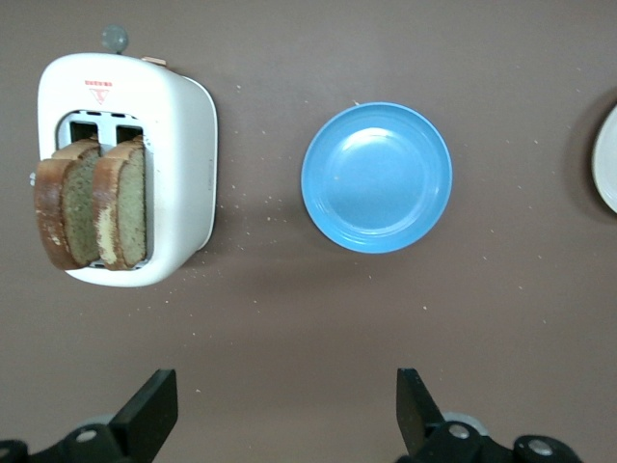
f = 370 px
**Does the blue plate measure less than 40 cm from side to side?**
yes

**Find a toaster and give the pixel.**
<182, 163>

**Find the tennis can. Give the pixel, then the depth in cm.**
I can't see the tennis can here.

